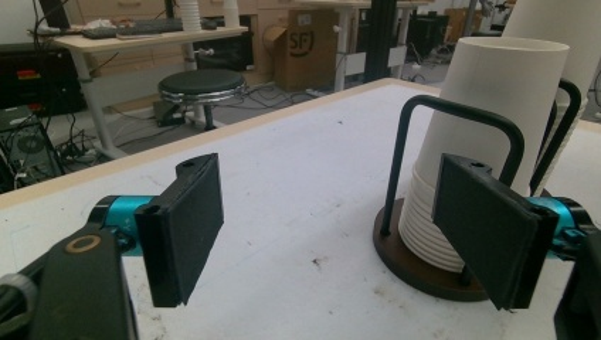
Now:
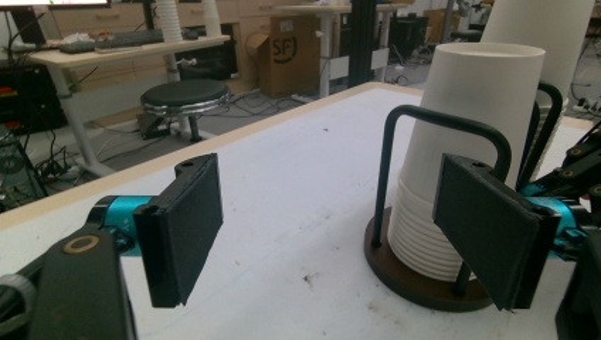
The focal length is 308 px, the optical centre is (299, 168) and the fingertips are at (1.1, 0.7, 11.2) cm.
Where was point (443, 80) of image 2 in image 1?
[464, 73]
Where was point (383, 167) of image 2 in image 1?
[395, 162]
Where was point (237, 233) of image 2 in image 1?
[250, 215]
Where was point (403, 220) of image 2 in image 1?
[415, 210]
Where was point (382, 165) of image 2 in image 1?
[394, 159]
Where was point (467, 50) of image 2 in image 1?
[488, 44]
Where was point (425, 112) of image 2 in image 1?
[442, 102]
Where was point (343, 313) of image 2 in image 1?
[350, 295]
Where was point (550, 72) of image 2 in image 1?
[571, 71]
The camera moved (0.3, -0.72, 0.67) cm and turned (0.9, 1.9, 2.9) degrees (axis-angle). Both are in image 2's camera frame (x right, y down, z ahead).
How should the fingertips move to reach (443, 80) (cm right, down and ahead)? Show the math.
Match in image 1: (464, 73)
Lens distortion: small
With the camera's turn undone = (464, 73) rotated by (-0.9, -1.9, -2.9) degrees = (446, 72)
Shift in y = 72 - 80 = -8 px, too small to triangulate
Depth ≈ 16.7 cm
Right of the camera = (x - centre x) · depth / focal length = (443 - 299) · 16.7 / 308 = 7.8 cm
Down from the camera = (y - centre y) · depth / focal length = (80 - 168) · 16.7 / 308 = -4.8 cm
Offset = (right, down, depth) - fingertips = (7.8, -4.8, 16.7) - (1.1, 0.7, 11.2) = (6.7, -5.5, 5.5) cm
Between the fingers? no
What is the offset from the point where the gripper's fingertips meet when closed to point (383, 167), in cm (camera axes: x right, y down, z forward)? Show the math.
Match in image 1: (395, 162)
Lens distortion: small
With the camera's turn undone = (395, 162) rotated by (-0.9, -1.9, -2.9) degrees = (384, 162)
Shift in y = 162 - 167 = -5 px, too small to triangulate
Depth ≈ 18.6 cm
Right of the camera = (x - centre x) · depth / focal length = (383 - 299) · 18.6 / 308 = 5.1 cm
Down from the camera = (y - centre y) · depth / focal length = (167 - 168) · 18.6 / 308 = -0.1 cm
Offset = (right, down, depth) - fingertips = (5.1, -0.1, 18.6) - (1.1, 0.7, 11.2) = (4.0, -0.8, 7.4) cm
Between the fingers? no
